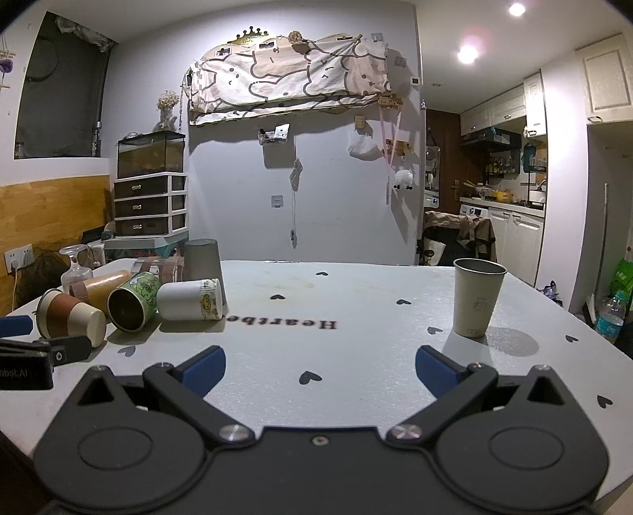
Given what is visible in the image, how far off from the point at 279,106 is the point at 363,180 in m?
0.53

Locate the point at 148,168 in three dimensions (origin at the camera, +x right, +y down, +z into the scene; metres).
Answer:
(-0.825, -0.505, 1.155)

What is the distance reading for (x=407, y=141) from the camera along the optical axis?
4.071 ft

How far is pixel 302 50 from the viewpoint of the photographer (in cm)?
111.9

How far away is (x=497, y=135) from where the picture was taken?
2403 millimetres

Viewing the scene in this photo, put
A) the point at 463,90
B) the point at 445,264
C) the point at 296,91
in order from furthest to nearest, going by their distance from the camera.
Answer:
1. the point at 463,90
2. the point at 445,264
3. the point at 296,91

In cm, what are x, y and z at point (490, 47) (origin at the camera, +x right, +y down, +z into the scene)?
(113.6, -153.8, 129.8)

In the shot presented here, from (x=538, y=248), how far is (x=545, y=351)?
186.8cm

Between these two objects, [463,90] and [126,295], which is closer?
[126,295]

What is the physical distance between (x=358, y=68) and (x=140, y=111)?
1.19 m

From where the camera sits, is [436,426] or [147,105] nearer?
[436,426]

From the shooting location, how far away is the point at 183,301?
420 mm

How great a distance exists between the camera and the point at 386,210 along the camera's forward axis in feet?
4.44

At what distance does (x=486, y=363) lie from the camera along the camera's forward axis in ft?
1.10

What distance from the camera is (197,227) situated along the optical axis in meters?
1.41

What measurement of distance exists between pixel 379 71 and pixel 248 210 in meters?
0.92

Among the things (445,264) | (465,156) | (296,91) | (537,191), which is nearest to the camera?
(296,91)

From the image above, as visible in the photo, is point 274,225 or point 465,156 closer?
point 274,225

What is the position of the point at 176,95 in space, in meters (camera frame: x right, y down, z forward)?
(-0.741, -0.908, 1.154)

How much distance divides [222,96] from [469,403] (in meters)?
1.53

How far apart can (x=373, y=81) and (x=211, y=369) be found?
139.4cm

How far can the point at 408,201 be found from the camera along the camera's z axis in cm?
133.0

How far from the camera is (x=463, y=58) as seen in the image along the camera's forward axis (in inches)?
62.50
